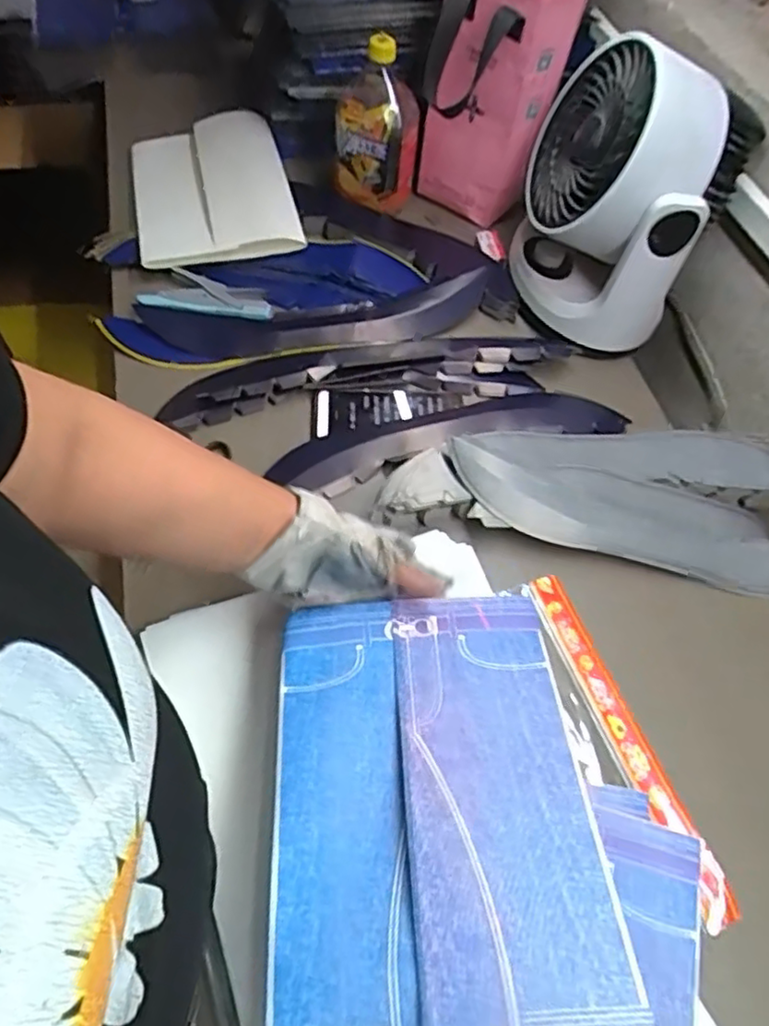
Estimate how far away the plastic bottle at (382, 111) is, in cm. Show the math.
Opposite edges: (377, 32), (377, 212)
Actual size ≈ 22.1 cm
Apparent size = 212 - 32 = 180 px
Focal length ≈ 660 px
Distance = focal length * actual size / apparent size = 660 * 22.1 / 180 = 81.0 cm
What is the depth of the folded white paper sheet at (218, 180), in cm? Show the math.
Opposite edges: (134, 204), (287, 178)
Actual size ≈ 20.5 cm
Apparent size = sqrt((287 - 134)^2 + (204 - 178)^2) = 155 px
Distance = focal length * actual size / apparent size = 660 * 20.5 / 155 = 87.3 cm
